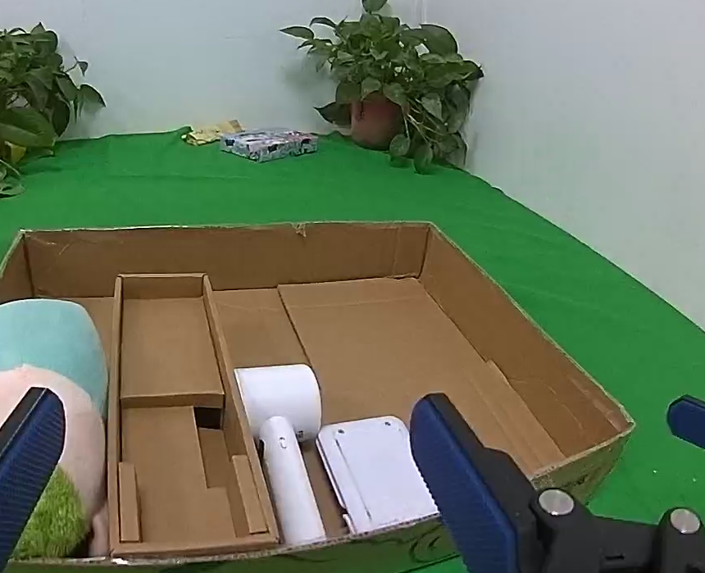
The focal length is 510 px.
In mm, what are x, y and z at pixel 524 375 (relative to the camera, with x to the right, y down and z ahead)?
(158, 80, 437)

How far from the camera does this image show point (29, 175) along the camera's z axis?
0.806m

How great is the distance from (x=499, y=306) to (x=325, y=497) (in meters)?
0.251

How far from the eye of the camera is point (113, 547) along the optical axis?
186 millimetres

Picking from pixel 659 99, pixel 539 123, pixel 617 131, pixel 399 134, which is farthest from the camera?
pixel 399 134

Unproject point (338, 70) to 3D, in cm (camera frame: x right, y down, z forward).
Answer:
(-1.5, -48.4, 107.3)

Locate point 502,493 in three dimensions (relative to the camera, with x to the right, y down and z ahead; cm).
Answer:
(2.8, 3.7, 8.3)

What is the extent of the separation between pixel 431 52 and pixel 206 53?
549mm

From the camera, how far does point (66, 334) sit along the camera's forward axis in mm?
264

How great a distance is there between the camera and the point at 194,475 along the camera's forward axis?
0.269 m

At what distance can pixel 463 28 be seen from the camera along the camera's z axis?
3.569ft

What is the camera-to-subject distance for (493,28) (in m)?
0.990

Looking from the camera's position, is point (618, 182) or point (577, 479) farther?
point (618, 182)

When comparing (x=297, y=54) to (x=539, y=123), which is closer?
(x=539, y=123)

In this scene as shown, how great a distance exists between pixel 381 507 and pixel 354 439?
57mm

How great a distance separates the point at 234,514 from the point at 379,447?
118mm

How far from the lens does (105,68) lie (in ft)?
3.360

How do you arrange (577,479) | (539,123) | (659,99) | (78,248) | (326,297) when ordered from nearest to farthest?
1. (577,479)
2. (78,248)
3. (326,297)
4. (659,99)
5. (539,123)

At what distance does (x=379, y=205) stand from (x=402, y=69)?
39.5cm

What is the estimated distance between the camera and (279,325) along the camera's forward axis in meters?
0.487

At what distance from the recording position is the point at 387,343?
1.592ft

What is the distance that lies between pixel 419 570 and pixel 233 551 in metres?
0.137
